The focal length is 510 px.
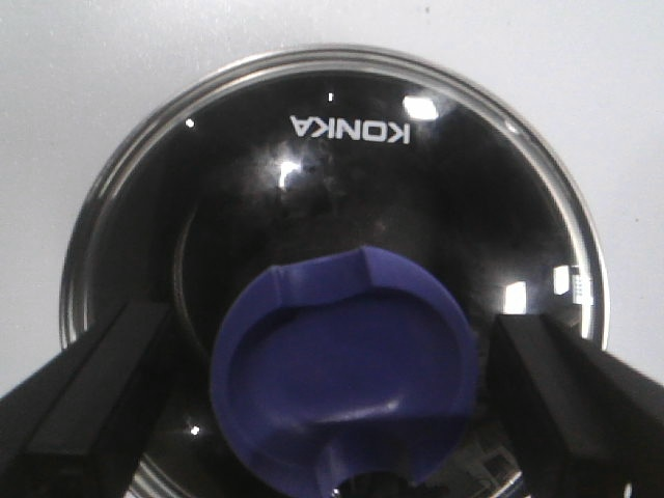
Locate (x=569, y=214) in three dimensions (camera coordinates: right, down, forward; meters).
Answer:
(0.073, -0.004, 0.159)

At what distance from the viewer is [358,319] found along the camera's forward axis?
115mm

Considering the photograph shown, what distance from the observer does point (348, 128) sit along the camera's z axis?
167 millimetres

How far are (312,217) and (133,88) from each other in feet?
0.41

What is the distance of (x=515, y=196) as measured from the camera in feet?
0.54

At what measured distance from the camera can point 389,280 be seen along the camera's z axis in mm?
111

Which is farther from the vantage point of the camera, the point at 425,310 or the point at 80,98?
the point at 80,98

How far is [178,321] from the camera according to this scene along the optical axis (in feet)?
0.56

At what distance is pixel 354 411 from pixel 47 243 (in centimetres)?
19.6

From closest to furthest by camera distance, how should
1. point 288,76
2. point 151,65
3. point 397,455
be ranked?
1. point 397,455
2. point 288,76
3. point 151,65

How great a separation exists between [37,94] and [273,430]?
206 mm

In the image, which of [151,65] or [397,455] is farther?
[151,65]

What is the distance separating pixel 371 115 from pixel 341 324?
0.08 m

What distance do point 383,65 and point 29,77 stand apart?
17.7 cm

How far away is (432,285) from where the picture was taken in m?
0.11

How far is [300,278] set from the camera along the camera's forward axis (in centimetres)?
11.2

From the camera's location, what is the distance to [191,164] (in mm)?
164

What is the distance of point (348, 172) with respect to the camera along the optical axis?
0.17 meters

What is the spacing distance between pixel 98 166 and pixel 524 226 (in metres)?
0.19

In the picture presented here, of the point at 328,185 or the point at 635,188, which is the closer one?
the point at 328,185

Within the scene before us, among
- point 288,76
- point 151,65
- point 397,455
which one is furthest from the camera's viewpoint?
point 151,65

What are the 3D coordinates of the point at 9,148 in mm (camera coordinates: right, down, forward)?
(-153, -36, 242)

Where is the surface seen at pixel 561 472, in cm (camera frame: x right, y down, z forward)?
(3.3, 3.5, 7.3)
